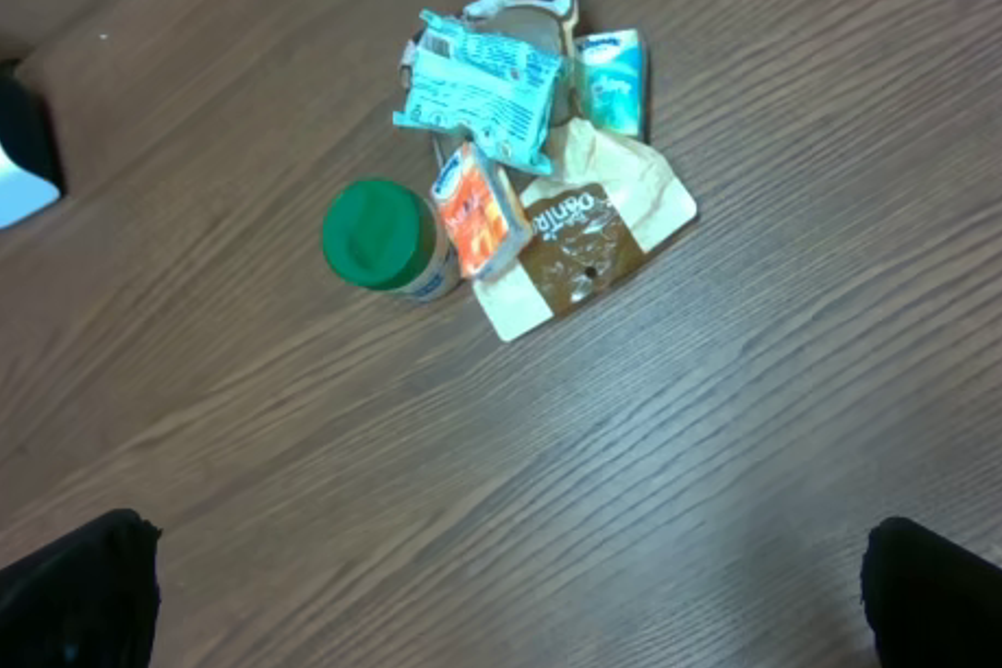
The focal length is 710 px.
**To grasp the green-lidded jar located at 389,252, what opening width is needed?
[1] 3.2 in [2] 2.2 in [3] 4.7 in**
1

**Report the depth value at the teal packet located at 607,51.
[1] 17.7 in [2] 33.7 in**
1

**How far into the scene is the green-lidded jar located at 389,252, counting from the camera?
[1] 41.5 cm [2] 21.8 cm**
1

